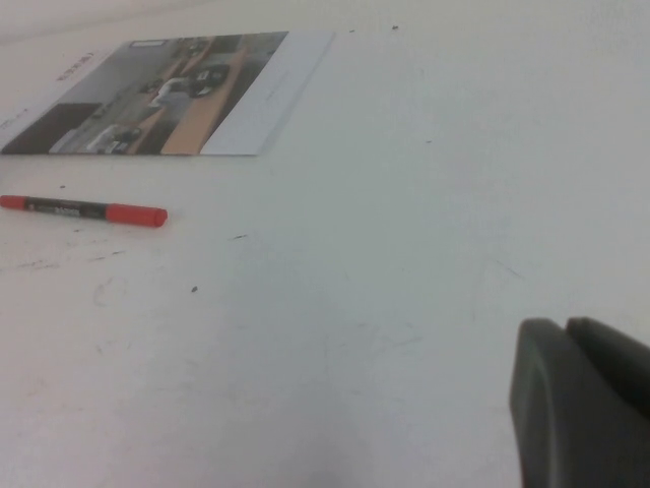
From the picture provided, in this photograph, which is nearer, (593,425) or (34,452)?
(593,425)

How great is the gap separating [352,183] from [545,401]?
312mm

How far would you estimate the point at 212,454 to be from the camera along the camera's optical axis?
0.859 feet

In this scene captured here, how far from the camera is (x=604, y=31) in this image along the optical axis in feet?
1.614

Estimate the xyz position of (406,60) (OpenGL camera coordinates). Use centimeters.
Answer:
(7.6, 16.1, -52.0)

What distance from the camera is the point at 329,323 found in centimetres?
30.6

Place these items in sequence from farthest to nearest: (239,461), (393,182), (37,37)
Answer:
1. (37,37)
2. (393,182)
3. (239,461)

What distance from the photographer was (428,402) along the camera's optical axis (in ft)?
0.858

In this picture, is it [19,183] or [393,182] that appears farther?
[19,183]

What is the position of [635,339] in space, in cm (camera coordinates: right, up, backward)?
(13.7, -3.8, -26.7)

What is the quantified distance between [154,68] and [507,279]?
43.8 centimetres

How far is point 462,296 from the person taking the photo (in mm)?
304

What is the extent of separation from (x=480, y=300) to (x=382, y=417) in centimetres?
8.0

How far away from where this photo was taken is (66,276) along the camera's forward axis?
376mm

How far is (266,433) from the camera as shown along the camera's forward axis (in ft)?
0.869

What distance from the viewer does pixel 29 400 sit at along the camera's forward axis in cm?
30.5

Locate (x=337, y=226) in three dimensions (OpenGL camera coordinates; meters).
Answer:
(0.012, 0.015, -0.365)

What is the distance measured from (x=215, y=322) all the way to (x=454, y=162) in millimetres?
184

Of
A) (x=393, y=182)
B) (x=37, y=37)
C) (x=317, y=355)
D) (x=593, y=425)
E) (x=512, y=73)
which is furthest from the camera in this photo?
(x=37, y=37)

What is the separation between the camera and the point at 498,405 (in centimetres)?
25.4

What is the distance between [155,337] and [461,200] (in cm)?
18.9

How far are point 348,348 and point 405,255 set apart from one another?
0.069 m

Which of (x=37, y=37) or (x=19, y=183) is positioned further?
(x=37, y=37)
